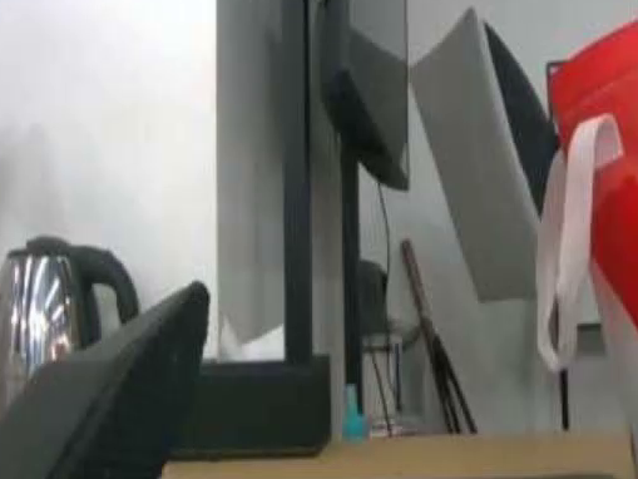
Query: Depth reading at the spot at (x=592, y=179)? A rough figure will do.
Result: 384 millimeters.
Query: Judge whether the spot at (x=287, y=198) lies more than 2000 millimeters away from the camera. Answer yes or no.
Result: No.
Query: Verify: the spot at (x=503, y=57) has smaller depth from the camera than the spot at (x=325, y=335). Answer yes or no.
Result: No.
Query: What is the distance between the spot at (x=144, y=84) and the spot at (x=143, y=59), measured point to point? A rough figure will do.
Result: 31 millimeters.
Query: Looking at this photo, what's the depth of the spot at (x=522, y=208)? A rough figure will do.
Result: 1795 millimeters.
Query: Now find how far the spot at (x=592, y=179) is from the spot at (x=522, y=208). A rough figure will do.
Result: 1479 millimeters.
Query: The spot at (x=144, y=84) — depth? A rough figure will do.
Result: 1033 millimeters.
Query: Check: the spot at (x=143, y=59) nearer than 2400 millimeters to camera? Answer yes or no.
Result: Yes.
